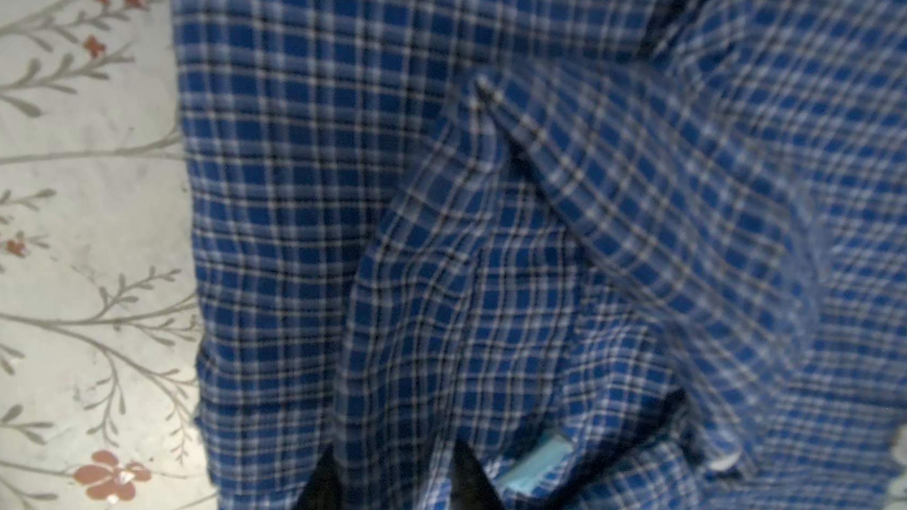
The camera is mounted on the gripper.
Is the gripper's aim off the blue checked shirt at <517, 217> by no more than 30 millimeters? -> No.
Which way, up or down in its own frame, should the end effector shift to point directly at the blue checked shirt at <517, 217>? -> Up.
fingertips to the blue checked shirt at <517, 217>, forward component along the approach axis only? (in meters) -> 0.011 meters.
